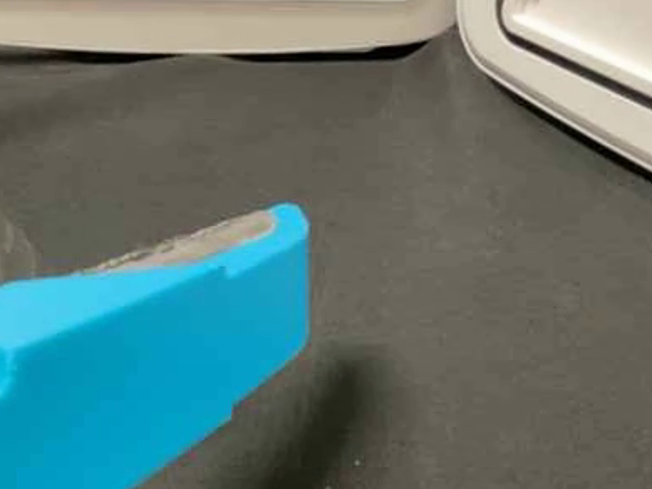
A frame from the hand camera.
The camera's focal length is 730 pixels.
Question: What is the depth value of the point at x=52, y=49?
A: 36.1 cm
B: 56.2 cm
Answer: A

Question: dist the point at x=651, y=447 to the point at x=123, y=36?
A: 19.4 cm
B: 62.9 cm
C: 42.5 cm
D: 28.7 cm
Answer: D

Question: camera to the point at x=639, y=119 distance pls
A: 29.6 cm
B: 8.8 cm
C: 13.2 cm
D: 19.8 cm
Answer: A

